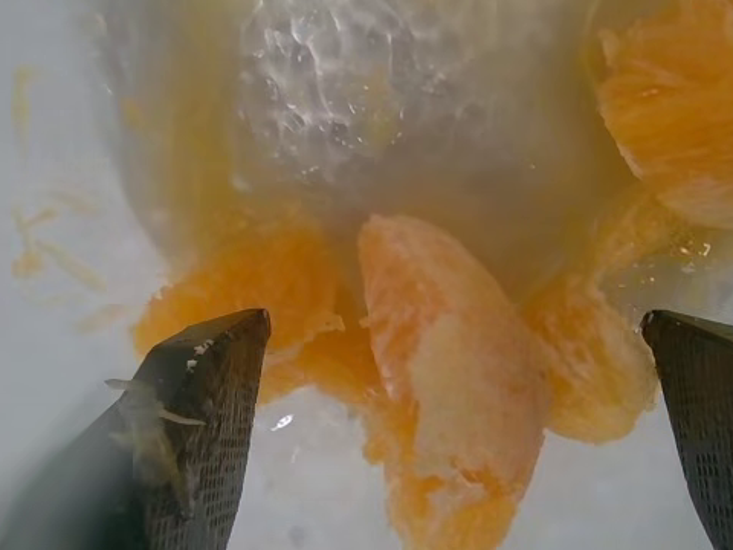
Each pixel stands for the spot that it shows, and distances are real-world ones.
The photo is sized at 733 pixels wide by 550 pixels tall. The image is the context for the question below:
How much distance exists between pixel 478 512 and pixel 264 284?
53 millimetres

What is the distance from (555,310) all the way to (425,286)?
3.0 cm

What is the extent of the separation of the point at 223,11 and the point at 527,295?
74 mm

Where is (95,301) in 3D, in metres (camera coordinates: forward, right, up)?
(0.127, -0.056, -0.006)

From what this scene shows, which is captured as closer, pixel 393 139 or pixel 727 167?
pixel 727 167

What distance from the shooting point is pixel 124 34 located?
105 millimetres

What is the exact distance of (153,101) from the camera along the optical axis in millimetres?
110

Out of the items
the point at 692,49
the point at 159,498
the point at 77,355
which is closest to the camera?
the point at 159,498

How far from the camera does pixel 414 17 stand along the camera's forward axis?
0.330 ft

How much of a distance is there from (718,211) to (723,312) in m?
0.037

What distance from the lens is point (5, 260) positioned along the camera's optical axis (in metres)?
0.126

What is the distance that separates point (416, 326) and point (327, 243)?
3.6 cm

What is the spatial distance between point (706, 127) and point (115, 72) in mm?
97

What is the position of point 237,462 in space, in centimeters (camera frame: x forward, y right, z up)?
(9.1, -1.9, -2.8)

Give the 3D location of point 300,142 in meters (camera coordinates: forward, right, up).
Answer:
(0.112, -0.012, 0.024)

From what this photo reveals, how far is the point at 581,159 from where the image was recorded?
10.3 centimetres

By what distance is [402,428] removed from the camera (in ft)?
0.283

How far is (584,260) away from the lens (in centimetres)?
10.6

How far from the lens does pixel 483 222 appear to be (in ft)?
0.369

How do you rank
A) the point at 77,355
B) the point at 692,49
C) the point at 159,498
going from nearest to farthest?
the point at 159,498 → the point at 692,49 → the point at 77,355

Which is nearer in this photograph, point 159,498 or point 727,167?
point 159,498

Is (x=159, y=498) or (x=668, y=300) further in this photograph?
(x=668, y=300)

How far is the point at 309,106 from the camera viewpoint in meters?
0.110
